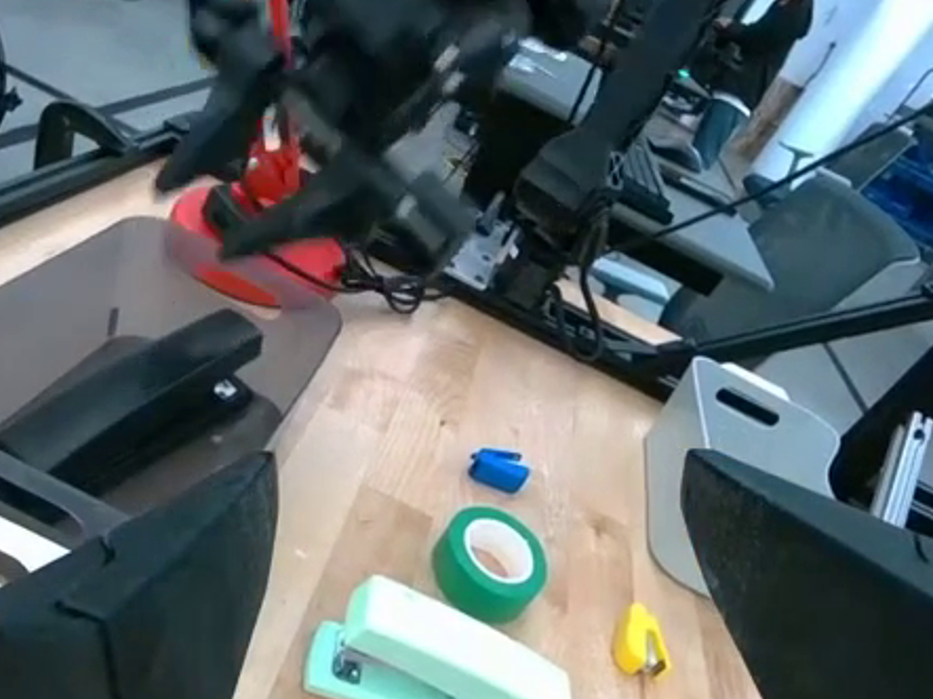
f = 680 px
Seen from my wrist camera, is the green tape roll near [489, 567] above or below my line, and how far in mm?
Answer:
182 millimetres down
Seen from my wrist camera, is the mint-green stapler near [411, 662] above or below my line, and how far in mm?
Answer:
163 millimetres down
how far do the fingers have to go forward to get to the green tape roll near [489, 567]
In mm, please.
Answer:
215 millimetres
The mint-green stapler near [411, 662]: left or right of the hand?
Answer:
Left
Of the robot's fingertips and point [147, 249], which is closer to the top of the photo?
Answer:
Point [147, 249]
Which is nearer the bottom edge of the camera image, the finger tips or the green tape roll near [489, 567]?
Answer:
The green tape roll near [489, 567]
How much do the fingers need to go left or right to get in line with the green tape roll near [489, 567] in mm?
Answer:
31 millimetres to the right
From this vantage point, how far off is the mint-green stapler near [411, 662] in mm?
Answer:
285 millimetres
